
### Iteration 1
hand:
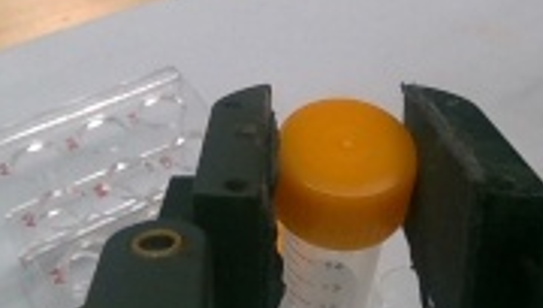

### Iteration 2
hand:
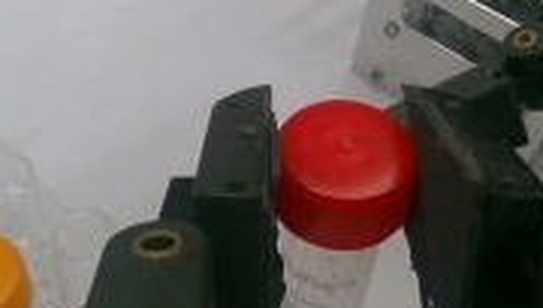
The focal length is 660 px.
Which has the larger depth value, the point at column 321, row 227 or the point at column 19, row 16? point at column 19, row 16
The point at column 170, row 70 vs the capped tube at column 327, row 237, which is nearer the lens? capped tube at column 327, row 237
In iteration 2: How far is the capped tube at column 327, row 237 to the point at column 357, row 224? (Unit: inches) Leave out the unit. 0.2
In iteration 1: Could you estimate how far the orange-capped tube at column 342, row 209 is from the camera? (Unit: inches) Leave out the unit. 3.7
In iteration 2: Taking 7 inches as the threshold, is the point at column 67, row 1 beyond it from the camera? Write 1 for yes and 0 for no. 1
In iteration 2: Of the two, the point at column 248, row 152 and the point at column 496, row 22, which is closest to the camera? point at column 248, row 152
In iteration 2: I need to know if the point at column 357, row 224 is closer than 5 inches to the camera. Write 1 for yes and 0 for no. 1
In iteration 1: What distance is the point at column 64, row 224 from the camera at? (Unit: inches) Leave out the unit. 8.1
